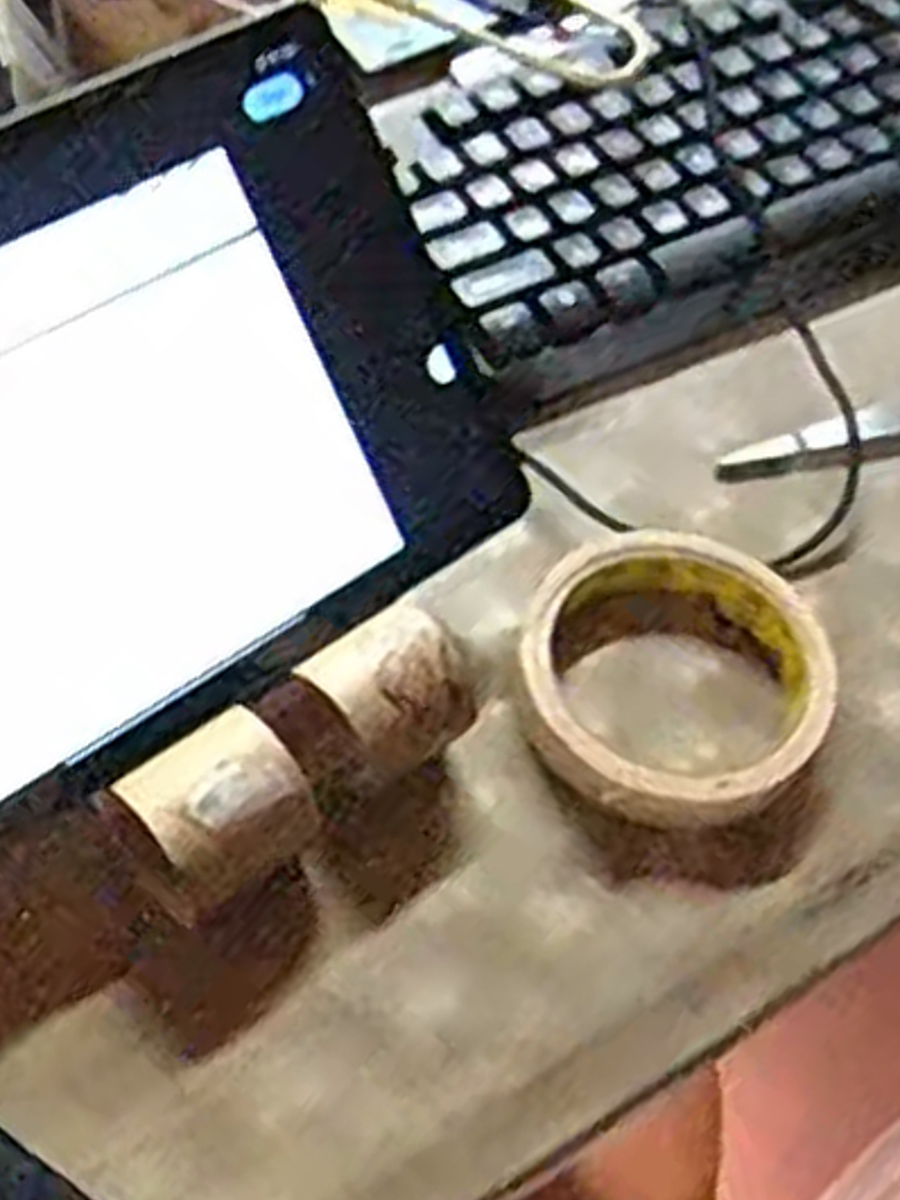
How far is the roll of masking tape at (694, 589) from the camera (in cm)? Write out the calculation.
Endpoints: (514, 681), (839, 681)
Physical size ≈ 9.7 cm
Size in pixels = 839 - 514 = 325 px
Focal length ≈ 1500 px
Distance = focal length × physical size / size in pixels = 1500 × 9.7 / 325 = 44.8 cm
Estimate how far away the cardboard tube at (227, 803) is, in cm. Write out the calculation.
Endpoints: (144, 864), (299, 762)
Physical size ≈ 5.0 cm
Size in pixels = √((299 - 144)² + (864 - 762)²) = 186 px
Distance = focal length × physical size / size in pixels = 1500 × 5.0 / 186 = 40.3 cm
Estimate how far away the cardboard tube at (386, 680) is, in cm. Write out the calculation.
Endpoints: (346, 727), (463, 648)
Physical size ≈ 4.0 cm
Size in pixels = √((463 - 346)² + (727 - 648)²) = 141 px
Distance = focal length × physical size / size in pixels = 1500 × 4.0 / 141 = 42.6 cm
